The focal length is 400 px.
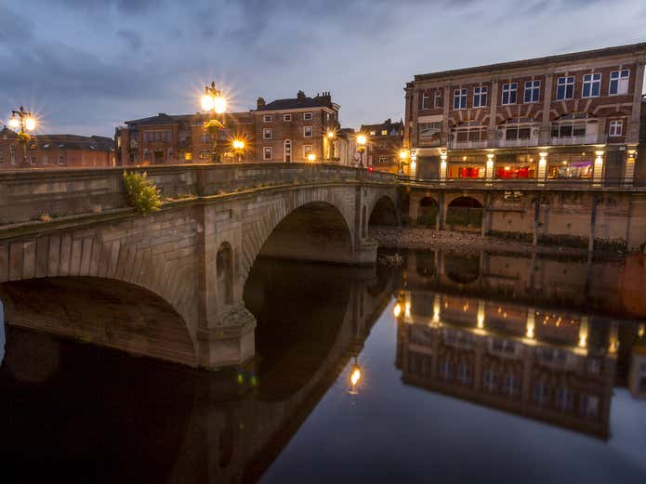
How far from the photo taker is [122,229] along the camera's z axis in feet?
32.3

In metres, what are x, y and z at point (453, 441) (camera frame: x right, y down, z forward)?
(3.53, 5.41, 10.88)

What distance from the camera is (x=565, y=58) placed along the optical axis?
4047 cm

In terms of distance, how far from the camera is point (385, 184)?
36.4 meters

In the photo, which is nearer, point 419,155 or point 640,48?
point 640,48

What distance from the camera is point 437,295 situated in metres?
24.0

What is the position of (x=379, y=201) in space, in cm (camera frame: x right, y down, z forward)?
(583, -419, 4137)

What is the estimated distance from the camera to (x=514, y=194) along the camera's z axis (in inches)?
1539

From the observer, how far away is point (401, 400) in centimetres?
1293

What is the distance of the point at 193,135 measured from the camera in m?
60.5

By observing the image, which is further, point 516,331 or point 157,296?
point 516,331

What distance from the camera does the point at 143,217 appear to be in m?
10.4

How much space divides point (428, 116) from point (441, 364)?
1545 inches

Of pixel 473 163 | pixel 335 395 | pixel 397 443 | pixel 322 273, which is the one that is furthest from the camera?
pixel 473 163

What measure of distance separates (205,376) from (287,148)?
46.6 meters

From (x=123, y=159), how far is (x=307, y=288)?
57558mm

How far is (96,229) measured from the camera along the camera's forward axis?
30.1 ft

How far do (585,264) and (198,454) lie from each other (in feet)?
106

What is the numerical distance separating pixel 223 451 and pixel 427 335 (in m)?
10.5

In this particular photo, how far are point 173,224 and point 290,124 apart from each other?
154ft

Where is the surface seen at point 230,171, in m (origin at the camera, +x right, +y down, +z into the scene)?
(-3.17, -2.44, 14.06)

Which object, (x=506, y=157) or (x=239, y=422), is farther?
(x=506, y=157)

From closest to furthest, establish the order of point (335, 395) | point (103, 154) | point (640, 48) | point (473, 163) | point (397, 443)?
point (397, 443) → point (335, 395) → point (640, 48) → point (473, 163) → point (103, 154)
